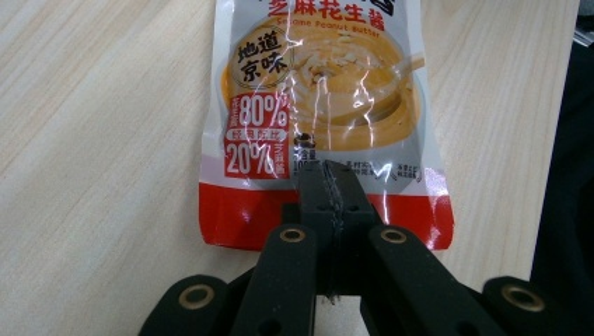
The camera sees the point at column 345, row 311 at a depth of 99 millimetres.
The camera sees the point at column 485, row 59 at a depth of 147 millimetres.
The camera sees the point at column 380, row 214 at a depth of 94 millimetres.
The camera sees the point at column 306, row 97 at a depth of 107 millimetres.
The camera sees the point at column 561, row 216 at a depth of 188 millimetres.
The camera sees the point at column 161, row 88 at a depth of 116 millimetres.
